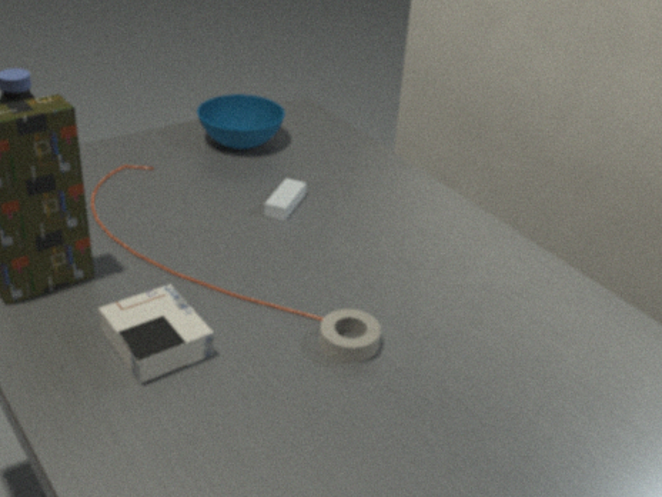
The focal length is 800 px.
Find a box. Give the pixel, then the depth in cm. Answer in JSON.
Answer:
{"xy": [29, 194], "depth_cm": 75.8}

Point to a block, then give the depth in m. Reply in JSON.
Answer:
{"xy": [284, 199], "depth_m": 0.973}

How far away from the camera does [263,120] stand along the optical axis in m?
1.157

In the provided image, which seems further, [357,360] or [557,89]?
[557,89]

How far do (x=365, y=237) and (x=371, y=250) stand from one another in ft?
0.090

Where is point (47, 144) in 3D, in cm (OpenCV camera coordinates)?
(-26.0, -9.5, 74.5)

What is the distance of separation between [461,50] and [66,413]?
0.852 metres

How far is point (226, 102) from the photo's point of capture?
1.156 metres

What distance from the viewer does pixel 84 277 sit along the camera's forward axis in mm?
842

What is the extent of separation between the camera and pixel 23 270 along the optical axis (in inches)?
31.25

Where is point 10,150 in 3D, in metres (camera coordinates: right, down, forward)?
(-0.286, -0.088, 0.726)

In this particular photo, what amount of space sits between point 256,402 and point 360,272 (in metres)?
0.228

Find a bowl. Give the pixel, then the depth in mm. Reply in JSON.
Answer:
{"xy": [240, 117], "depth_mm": 1164}

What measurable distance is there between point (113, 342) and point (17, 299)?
12.6 centimetres

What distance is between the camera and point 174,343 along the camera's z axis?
2.381 ft

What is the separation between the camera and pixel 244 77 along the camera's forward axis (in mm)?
2914

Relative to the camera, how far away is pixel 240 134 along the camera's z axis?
1068mm

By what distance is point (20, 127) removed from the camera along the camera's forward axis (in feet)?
2.366
